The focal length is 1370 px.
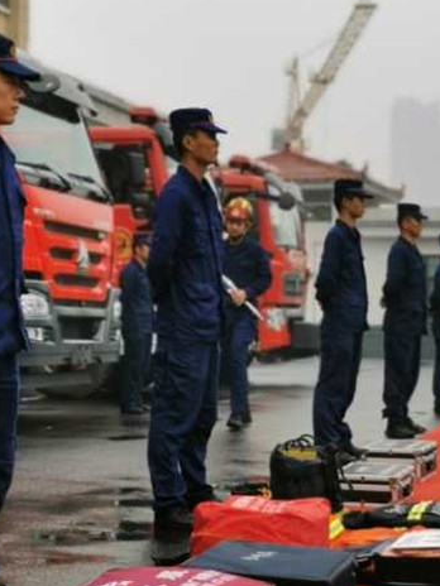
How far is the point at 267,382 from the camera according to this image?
19.2 meters

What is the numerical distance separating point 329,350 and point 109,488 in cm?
197

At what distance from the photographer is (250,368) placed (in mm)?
23187

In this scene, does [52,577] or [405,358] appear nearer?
[52,577]

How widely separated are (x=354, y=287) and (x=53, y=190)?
8.87 feet

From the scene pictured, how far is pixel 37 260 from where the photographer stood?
10.2 meters

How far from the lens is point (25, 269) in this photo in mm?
9934

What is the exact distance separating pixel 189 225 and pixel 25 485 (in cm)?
224

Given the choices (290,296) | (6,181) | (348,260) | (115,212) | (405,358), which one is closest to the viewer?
(6,181)

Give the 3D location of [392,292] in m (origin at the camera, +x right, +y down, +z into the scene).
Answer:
(1.45, -0.01, 11.53)

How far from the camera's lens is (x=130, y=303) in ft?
42.2

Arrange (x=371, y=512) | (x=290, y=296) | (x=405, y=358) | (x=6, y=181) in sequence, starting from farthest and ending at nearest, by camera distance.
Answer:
(x=290, y=296), (x=405, y=358), (x=371, y=512), (x=6, y=181)

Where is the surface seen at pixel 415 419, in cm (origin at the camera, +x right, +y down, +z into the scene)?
(192, 125, 1351)

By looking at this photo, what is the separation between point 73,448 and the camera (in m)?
10.0

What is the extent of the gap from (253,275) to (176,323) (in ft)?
19.0

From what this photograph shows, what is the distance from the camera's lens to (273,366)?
79.2 ft

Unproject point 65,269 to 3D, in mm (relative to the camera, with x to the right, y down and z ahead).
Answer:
(-1205, -182, 10670)

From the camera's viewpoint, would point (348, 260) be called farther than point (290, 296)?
No

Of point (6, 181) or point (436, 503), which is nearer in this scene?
point (6, 181)

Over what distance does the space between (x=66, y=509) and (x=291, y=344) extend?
1346 centimetres

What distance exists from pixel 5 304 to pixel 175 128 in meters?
2.39

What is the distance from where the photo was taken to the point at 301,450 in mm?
6873

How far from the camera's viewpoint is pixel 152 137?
1441cm
